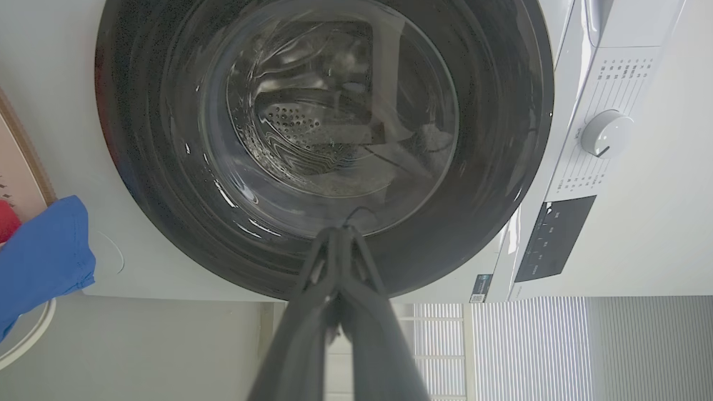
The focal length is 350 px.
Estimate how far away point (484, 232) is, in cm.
44.4
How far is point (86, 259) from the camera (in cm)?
41.8
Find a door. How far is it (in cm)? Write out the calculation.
Location: (514, 109)
Opposite edges: (103, 132), (549, 132)
Apparent span = 549 - 103 = 446 px
Real span ≈ 49.0 cm
Distance from the camera = focal length × real span / apparent span = 350 × 49.0 / 446 = 38.5 cm
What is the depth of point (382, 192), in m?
0.493
